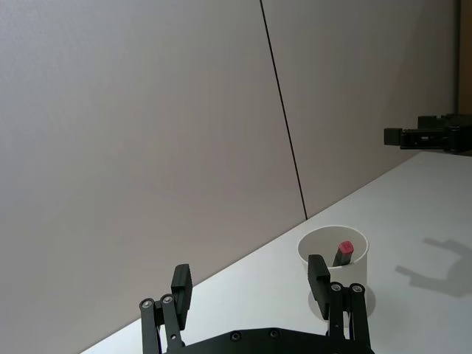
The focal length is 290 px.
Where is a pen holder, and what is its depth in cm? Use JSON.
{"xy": [324, 237], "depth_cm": 38.7}
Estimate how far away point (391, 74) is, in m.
0.673
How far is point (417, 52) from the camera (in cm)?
70.1
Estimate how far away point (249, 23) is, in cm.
48.9
